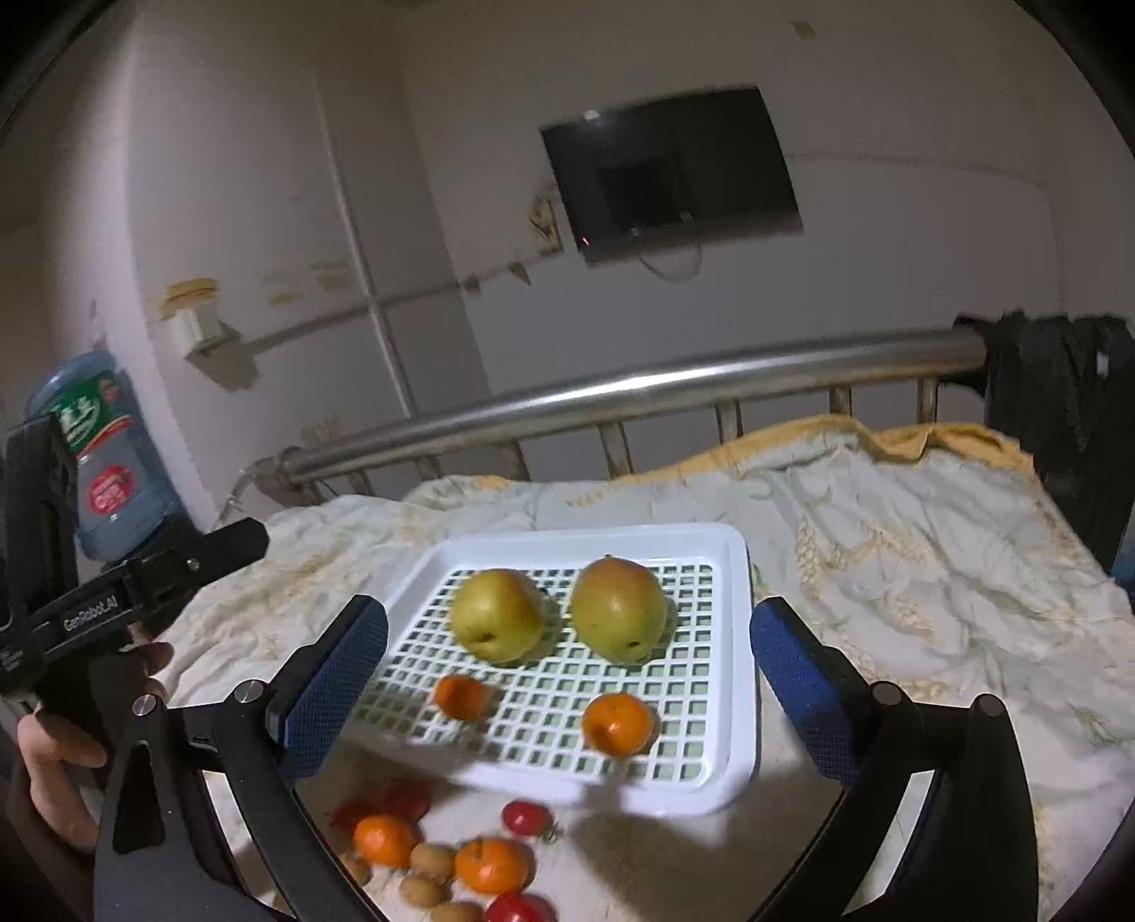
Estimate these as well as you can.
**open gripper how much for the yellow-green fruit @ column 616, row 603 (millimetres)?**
66 millimetres

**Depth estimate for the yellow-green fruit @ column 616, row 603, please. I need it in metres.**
It's 0.27 metres away.

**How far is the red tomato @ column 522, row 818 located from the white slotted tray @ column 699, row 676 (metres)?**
0.15 metres

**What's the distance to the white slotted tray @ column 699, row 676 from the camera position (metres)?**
Close to 0.26 metres.

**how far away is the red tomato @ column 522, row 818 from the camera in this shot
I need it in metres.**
About 0.19 metres from the camera.

